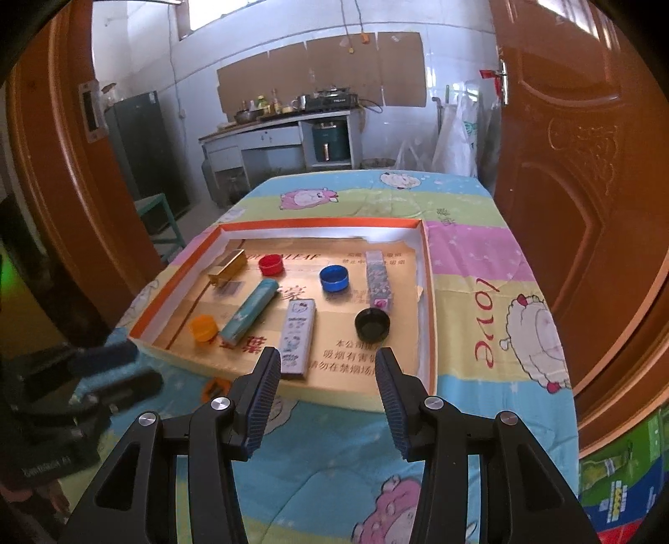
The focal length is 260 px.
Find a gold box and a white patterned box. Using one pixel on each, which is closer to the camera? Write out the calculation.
Gold box: at (228, 264), depth ≈ 30.5 cm
White patterned box: at (297, 337), depth ≈ 21.6 cm
Comparison: 21.6 < 30.5
Closer to the camera: white patterned box
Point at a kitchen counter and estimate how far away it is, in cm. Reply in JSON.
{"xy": [275, 125], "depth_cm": 149.7}
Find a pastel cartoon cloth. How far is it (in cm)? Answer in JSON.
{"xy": [501, 334], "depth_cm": 20.1}
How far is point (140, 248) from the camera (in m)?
0.324
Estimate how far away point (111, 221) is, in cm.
26.3
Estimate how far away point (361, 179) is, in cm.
52.7
